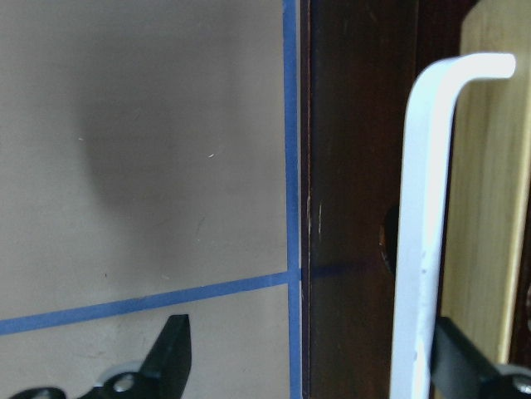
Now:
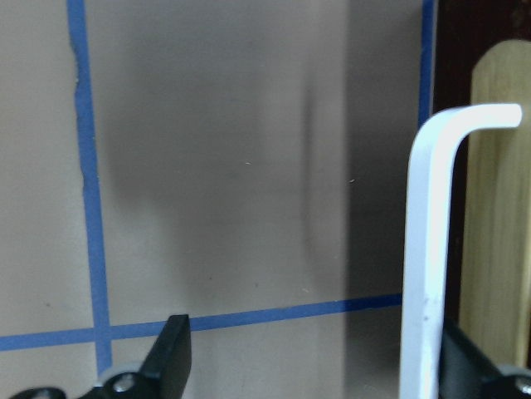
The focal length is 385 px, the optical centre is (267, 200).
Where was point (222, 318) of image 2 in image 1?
[68, 313]
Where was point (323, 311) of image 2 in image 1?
[189, 297]
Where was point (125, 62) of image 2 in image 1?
out of view
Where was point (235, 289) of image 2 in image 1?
[80, 280]
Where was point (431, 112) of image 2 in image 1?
[299, 78]
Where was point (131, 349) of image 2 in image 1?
out of view
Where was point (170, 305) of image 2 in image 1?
[1, 302]
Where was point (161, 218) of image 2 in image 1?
out of view
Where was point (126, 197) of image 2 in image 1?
out of view
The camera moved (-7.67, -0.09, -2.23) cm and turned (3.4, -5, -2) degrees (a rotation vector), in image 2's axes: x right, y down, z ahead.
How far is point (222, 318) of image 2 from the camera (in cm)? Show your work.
In image 1: (68, 313)
Lens distortion: small
Corrected for the turn = (68, 313) rotated by (-3.4, 5, 2) degrees = (102, 327)
Shift in x = 102 - 222 = -120 px
Pixels from centre = 102 - 267 = -165 px
Depth = (focal length * move right - pixels from centre * move ahead) / shift = (385 * (-7.67) - (-165) * (-2.23)) / (-120) = (-2952.95 - 367.95) / (-120) = -3320.9 / (-120) = 27.7 cm
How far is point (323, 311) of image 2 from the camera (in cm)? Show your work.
In image 1: (189, 297)
Lens distortion: small
Corrected for the turn = (189, 297) rotated by (-3.4, 5, 2) degrees = (219, 318)
Shift in x = 219 - 323 = -104 px
Pixels from centre = 219 - 267 = -48 px
Depth = (focal length * move right - pixels from centre * move ahead) / shift = (385 * (-7.67) - (-48) * (-2.23)) / (-104) = (-2952.95 - 107.04) / (-104) = -3059.99 / (-104) = 29.4 cm
